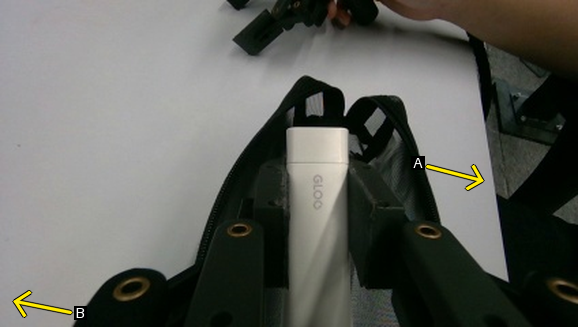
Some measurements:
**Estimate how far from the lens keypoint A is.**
The depth is 8.6 inches.

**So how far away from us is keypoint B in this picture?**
It's about 6.1 inches away.

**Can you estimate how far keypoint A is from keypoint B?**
About 11.8 inches.

